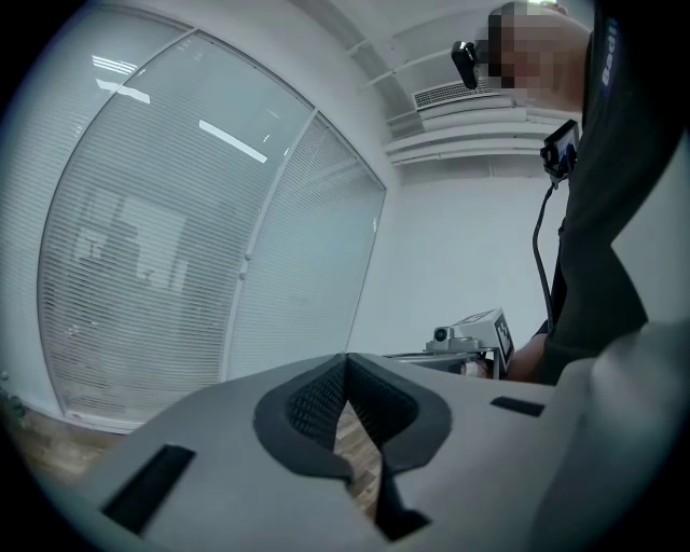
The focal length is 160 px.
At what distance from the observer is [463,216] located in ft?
4.889

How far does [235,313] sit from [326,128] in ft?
4.933

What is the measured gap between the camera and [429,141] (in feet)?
4.890

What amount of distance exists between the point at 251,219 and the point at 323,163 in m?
0.720

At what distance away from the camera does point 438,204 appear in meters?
1.652

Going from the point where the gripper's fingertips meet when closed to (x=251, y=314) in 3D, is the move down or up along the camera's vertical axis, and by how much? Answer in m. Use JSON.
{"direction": "down", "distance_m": 0.183}

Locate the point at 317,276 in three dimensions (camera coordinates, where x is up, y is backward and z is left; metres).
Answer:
(-0.006, -1.237, 0.222)

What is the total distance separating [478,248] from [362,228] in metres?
1.196

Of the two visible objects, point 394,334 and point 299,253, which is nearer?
point 299,253

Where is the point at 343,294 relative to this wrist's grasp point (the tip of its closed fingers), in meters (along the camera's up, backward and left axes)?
(-0.122, -1.374, 0.036)

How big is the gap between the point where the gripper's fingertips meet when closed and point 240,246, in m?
0.947

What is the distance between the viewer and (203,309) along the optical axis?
2.284ft

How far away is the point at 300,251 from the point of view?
1.097 meters

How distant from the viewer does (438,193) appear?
167.7 centimetres

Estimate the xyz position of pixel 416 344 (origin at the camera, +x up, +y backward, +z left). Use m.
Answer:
(-0.681, -1.468, -0.694)

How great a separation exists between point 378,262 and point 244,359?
148.6 cm

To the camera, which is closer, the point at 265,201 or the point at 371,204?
the point at 265,201

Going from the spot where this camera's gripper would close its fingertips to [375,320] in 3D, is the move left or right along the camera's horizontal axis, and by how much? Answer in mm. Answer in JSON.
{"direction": "right", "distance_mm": 307}

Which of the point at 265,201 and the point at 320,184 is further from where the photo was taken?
the point at 320,184

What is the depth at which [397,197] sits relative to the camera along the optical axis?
1.928 m

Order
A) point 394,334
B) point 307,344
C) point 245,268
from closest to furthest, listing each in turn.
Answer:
point 245,268 < point 307,344 < point 394,334

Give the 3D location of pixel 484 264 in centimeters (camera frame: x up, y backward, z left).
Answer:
(11.0, -131.8, -135.7)

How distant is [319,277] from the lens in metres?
1.253

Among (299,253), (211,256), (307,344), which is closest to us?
(211,256)

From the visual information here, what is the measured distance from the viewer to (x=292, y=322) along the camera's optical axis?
112.7 centimetres

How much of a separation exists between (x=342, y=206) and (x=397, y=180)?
45.98 inches

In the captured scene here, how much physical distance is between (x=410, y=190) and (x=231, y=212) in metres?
1.973
